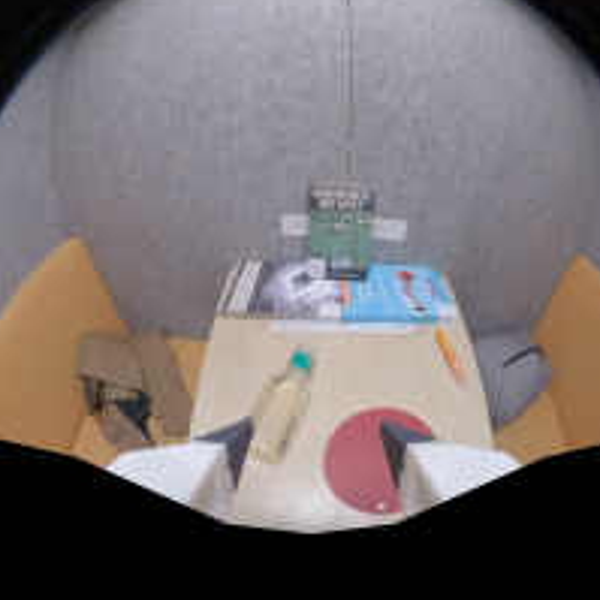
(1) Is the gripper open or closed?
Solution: Open
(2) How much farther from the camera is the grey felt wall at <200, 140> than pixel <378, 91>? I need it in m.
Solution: Approximately 0.094 m.
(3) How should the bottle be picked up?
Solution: Grip it gently around its body
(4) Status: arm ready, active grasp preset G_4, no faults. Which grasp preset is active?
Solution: The active grasp preset is G_4.
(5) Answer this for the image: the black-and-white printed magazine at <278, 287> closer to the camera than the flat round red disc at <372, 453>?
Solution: No.
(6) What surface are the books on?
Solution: A light wooden table
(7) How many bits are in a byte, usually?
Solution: Eight bits
